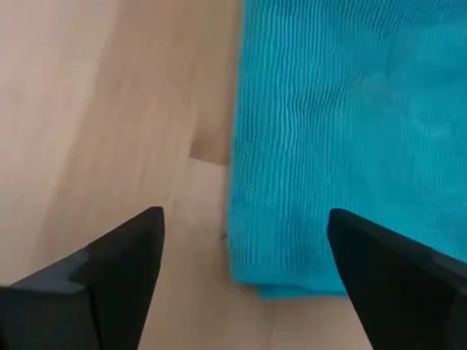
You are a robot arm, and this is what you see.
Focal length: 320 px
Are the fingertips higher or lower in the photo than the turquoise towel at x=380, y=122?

lower

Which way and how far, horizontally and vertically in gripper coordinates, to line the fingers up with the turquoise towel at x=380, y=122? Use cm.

6.4 centimeters to the right, 2.8 centimeters up

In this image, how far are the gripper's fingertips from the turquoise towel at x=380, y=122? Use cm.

roughly 8.3 centimeters

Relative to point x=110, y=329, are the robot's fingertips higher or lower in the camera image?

higher

